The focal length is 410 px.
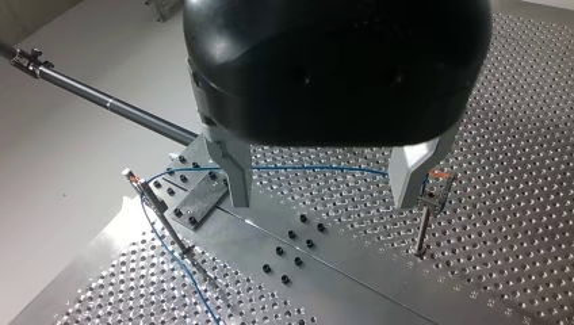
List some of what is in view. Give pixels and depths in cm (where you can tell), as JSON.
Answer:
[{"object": "small plate", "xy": [196, 199], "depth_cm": 63.2}, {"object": "dark rod", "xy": [115, 104], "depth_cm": 84.9}, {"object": "cable", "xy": [305, 167]}]

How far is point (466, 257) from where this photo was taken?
52.7 centimetres

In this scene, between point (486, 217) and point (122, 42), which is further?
point (122, 42)

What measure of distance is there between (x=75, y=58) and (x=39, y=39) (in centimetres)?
38.7

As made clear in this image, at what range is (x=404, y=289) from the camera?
0.511m

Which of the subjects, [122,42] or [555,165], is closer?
[555,165]

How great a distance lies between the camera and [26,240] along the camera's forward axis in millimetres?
1499

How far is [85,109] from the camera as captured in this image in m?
1.950

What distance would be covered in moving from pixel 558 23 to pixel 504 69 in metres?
0.189

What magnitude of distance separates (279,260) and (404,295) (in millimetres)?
165

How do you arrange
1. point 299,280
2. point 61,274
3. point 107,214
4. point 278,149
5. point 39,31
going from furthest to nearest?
point 39,31
point 107,214
point 278,149
point 61,274
point 299,280

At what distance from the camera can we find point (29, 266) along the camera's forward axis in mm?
1428

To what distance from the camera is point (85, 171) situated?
5.524ft

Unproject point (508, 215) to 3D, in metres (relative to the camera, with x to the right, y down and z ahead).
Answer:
(0.294, 0.060, 0.558)

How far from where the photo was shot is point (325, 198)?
2.003 feet

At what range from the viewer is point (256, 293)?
1.739ft

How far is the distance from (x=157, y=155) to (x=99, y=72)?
29.23 inches

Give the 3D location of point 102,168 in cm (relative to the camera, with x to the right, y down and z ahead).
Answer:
(-76.6, -1.2, 168.0)
